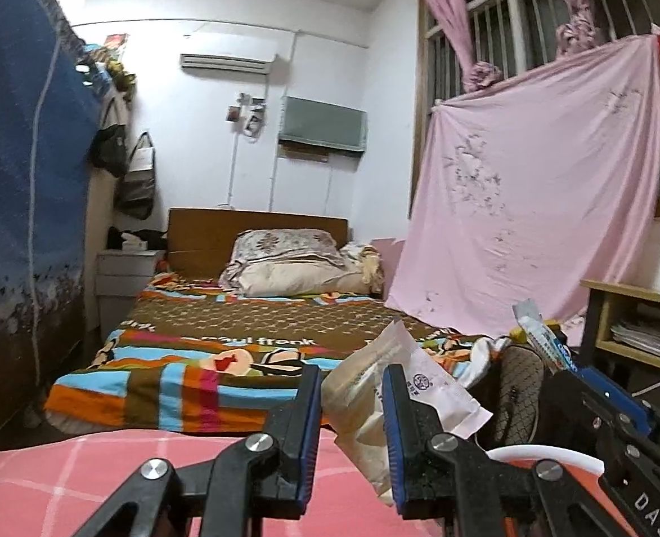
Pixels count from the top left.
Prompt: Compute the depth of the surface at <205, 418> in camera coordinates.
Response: About 61.5 centimetres

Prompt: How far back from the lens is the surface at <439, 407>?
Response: About 12.7 centimetres

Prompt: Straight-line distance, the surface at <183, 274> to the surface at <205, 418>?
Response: About 197.5 centimetres

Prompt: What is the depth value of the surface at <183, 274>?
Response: About 238.8 centimetres

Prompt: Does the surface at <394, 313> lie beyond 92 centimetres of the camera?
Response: Yes

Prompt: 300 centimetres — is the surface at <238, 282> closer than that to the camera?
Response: Yes

